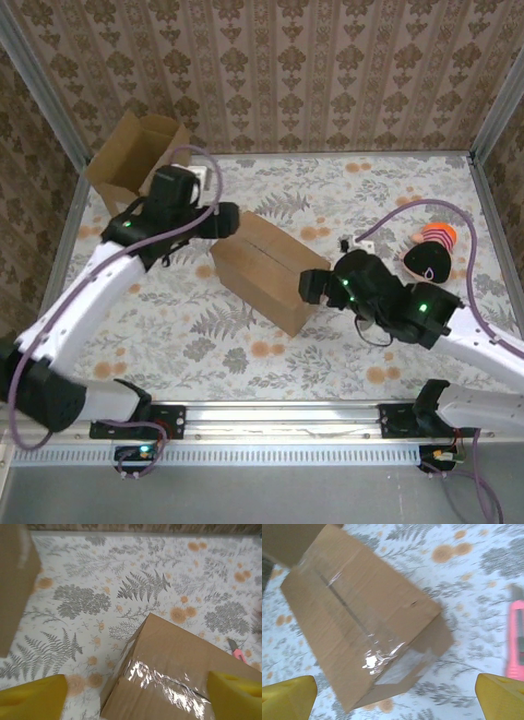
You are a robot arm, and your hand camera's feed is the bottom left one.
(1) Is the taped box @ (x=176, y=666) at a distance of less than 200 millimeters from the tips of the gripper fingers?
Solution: Yes.
